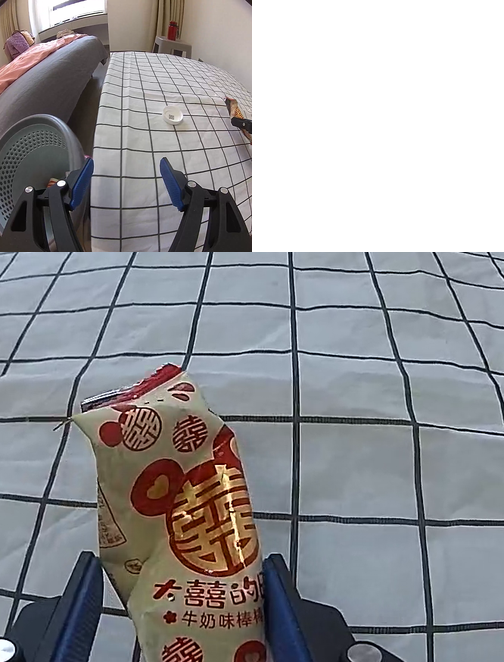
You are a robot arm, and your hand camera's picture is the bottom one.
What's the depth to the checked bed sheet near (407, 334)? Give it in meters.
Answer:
about 0.209 m
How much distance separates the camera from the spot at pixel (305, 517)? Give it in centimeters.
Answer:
about 15.9 cm
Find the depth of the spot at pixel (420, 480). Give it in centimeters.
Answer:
about 16.6 cm
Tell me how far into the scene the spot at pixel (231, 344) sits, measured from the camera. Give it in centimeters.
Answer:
about 20.5 cm
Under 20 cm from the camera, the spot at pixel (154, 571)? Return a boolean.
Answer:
true
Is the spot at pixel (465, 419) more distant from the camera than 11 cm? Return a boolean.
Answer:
true
